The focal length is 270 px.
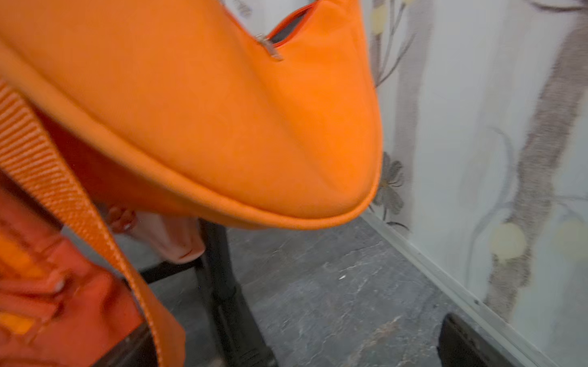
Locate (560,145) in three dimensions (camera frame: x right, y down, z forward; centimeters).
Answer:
(24.0, -3.2, 24.1)

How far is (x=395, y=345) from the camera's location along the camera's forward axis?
263 millimetres

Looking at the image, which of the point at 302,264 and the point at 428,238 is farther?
the point at 428,238

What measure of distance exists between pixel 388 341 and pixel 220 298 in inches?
6.66

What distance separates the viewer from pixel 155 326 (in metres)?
0.078

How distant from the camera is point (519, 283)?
0.304 m

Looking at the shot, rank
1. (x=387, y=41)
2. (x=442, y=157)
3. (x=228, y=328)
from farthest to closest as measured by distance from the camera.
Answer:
(x=387, y=41), (x=442, y=157), (x=228, y=328)

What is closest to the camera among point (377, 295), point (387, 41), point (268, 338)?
point (268, 338)

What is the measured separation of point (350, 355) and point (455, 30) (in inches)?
13.45

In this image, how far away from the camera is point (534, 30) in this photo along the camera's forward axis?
0.783ft

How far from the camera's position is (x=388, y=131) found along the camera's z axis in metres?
0.441

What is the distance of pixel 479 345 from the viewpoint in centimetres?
7.7

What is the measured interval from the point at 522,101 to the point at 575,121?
0.145ft

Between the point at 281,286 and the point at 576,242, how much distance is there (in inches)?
11.56

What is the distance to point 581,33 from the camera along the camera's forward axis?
21.2 centimetres

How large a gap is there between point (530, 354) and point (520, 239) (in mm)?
115

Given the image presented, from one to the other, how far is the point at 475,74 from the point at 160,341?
356mm

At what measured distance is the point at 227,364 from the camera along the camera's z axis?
0.763ft

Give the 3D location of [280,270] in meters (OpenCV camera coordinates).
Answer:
(-0.017, 0.104, 0.354)

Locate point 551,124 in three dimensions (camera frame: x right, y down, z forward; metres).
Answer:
(0.234, -0.050, 0.243)

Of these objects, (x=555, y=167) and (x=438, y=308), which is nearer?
(x=555, y=167)

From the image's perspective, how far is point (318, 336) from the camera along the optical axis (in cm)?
27.4

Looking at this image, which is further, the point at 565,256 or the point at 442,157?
the point at 442,157
